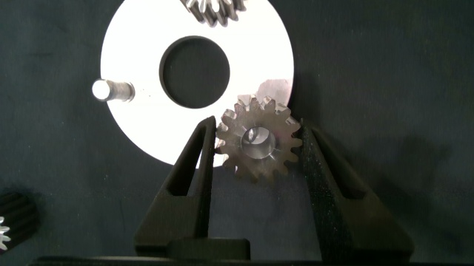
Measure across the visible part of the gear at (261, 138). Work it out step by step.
Physical size ≈ 3.6 cm
Edge pixels: (219, 138), (296, 138)
Apparent size = 296 - 219 = 77 px
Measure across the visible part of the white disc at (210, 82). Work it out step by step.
Physical size ≈ 11.5 cm
Edge pixels: (129, 82), (292, 82)
Apparent size = 292 - 129 = 163 px
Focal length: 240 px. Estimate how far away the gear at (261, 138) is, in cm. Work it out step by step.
Distance from the camera = focal length · physical size / apparent size = 240 · 3.6 / 77 = 11.2 cm
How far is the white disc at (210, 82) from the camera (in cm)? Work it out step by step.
Distance from the camera = focal length · physical size / apparent size = 240 · 11.5 / 163 = 16.9 cm
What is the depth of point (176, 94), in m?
0.175
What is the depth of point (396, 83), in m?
0.166
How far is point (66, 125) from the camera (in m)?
0.185
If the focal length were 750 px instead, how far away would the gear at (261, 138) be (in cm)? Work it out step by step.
Distance from the camera = focal length · physical size / apparent size = 750 · 3.6 / 77 = 35.1 cm
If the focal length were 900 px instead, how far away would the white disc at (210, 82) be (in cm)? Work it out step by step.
Distance from the camera = focal length · physical size / apparent size = 900 · 11.5 / 163 = 63.5 cm
